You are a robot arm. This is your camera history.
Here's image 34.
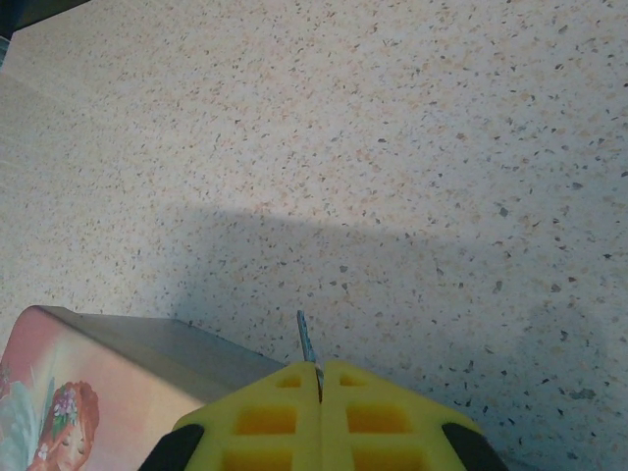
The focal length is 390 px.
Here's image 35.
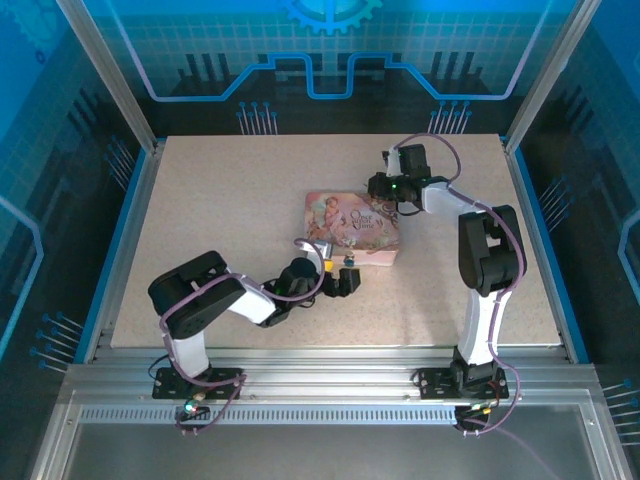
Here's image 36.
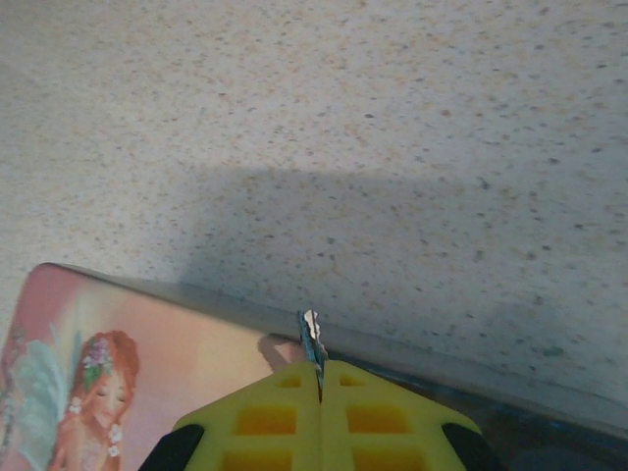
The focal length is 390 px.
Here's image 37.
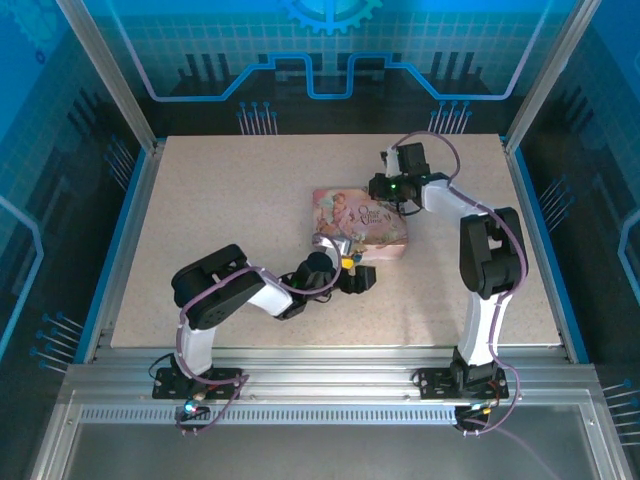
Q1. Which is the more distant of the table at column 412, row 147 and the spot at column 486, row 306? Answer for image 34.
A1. table at column 412, row 147

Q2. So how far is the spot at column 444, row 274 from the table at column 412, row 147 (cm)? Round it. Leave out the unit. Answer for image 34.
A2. 7

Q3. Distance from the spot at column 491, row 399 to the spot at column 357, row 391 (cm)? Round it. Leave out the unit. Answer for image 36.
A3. 4

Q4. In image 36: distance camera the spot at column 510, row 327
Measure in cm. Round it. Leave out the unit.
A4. 16

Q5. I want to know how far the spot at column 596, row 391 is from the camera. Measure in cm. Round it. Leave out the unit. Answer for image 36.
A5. 14

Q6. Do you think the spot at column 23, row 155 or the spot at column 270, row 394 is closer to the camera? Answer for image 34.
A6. spot at column 270, row 394

